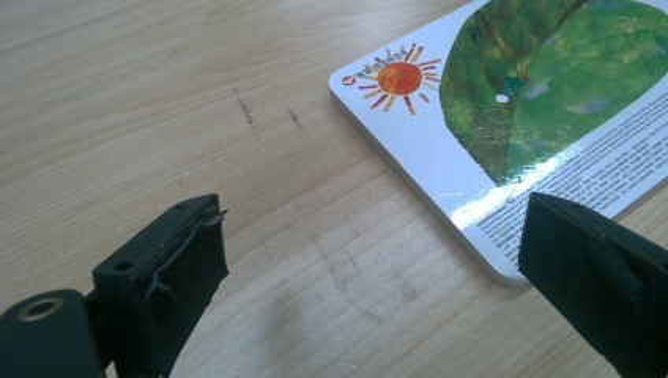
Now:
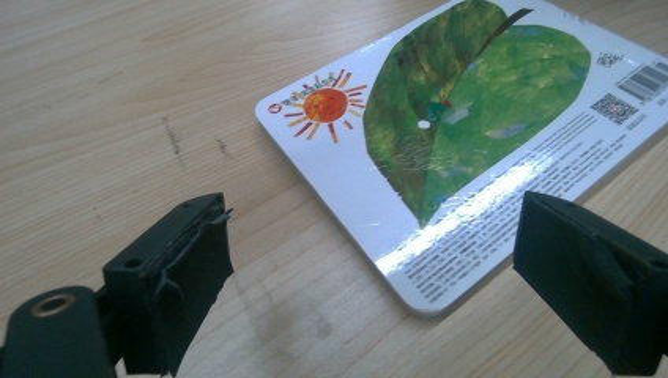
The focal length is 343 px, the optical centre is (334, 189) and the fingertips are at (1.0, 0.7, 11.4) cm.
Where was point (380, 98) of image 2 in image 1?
[455, 72]
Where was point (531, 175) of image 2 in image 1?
[619, 151]
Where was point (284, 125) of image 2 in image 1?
[359, 96]
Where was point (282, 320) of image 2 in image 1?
[368, 284]
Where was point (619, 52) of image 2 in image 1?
out of view
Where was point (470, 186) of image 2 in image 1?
[554, 160]
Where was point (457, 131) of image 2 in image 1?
[537, 106]
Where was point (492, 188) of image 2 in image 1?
[577, 162]
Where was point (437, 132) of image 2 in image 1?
[516, 106]
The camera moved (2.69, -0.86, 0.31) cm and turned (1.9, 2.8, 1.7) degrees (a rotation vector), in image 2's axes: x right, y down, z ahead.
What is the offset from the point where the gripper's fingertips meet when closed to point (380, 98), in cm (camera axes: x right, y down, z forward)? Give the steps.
Match in image 1: (455, 72)
Lens distortion: small
With the camera's turn undone = (455, 72) rotated by (-1.9, -2.8, -1.7) degrees = (432, 83)
Disparity in x = 432 - 380 = 52 px
Pixels from centre = 432 - 334 = 98 px
Depth = (focal length × move right - pixels from centre × move ahead) / disparity = (343 × 2.69 - 98 × 0.31) / 52 = (922.67 - 30.38) / 52 = 892.29 / 52 = 17.2 cm
Right of the camera = (x - centre x) × depth / focal length = (380 - 334) × 17.2 / 343 = 2.3 cm
Down from the camera = (y - centre y) × depth / focal length = (98 - 189) × 17.2 / 343 = -4.6 cm
Offset = (right, down, depth) - fingertips = (2.3, -4.6, 17.2) - (1.0, 0.7, 11.4) = (1.3, -5.3, 5.8) cm
If I closed now, would that point be between the fingertips? no
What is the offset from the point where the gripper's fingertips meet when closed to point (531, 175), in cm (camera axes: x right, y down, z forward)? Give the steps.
Match in image 1: (619, 151)
Lens distortion: small
With the camera's turn undone = (619, 151) rotated by (-1.9, -2.8, -1.7) degrees = (590, 156)
Disparity in x = 590 - 531 = 59 px
Pixels from centre = 590 - 334 = 256 px
Depth = (focal length × move right - pixels from centre × move ahead) / disparity = (343 × 2.69 - 256 × 0.31) / 59 = (922.67 - 79.36) / 59 = 843.31 / 59 = 14.3 cm
Right of the camera = (x - centre x) × depth / focal length = (531 - 334) × 14.3 / 343 = 8.2 cm
Down from the camera = (y - centre y) × depth / focal length = (175 - 189) × 14.3 / 343 = -0.6 cm
Offset = (right, down, depth) - fingertips = (8.2, -0.6, 14.3) - (1.0, 0.7, 11.4) = (7.2, -1.3, 2.9) cm
If I closed now, would that point be between the fingertips? no
